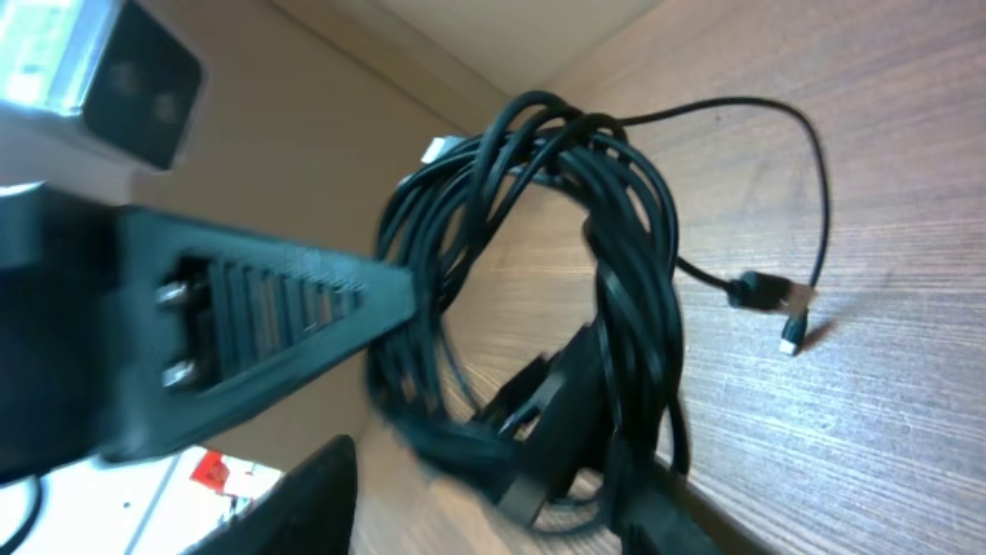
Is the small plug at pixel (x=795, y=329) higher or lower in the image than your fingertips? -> In the image, the small plug at pixel (x=795, y=329) appears higher than the fingertips.
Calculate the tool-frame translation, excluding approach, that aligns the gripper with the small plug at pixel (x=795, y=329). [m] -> It's 0.176 m to the right and 0.075 m down in the gripper's frame.
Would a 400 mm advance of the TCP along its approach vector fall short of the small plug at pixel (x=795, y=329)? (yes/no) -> no
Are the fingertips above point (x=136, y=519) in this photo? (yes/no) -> Yes.
